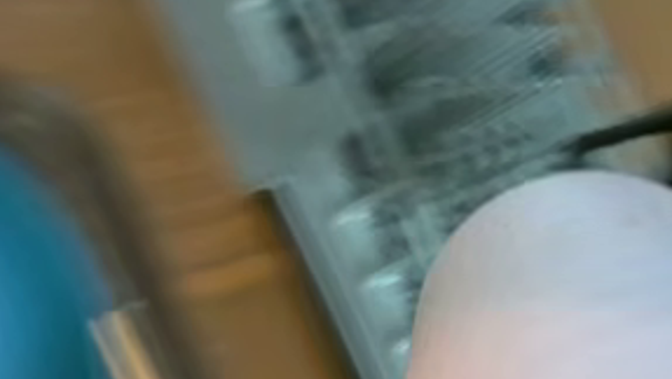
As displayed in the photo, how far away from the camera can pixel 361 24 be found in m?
0.609

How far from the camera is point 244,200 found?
467mm

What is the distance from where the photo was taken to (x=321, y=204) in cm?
43.2

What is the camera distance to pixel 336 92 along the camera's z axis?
414 mm

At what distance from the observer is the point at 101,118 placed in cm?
41.3

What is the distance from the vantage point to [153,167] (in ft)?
1.400

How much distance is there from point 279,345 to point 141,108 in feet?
0.510

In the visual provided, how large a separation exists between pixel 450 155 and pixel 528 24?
0.253 meters

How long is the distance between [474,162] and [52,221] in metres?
0.420

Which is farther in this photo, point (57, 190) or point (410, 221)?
point (410, 221)

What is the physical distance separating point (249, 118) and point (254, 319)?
11.6cm

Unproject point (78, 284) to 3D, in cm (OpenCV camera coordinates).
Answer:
(-10.0, 3.7, 30.1)

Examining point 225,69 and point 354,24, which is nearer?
point 225,69

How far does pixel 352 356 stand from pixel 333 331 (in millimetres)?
19

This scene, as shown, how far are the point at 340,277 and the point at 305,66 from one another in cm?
11.9

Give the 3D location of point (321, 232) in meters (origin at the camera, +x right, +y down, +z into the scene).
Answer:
(-0.007, 0.025, 0.434)

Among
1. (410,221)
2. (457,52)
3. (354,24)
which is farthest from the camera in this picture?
(457,52)

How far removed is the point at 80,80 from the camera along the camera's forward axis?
1.360 ft

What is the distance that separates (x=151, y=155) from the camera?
0.429 metres

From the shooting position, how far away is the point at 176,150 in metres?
0.444

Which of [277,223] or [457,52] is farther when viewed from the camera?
[457,52]

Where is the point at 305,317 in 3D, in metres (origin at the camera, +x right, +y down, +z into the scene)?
(-0.018, 0.078, 0.464)

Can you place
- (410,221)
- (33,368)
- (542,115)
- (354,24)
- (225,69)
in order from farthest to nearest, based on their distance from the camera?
(542,115) → (354,24) → (225,69) → (410,221) → (33,368)
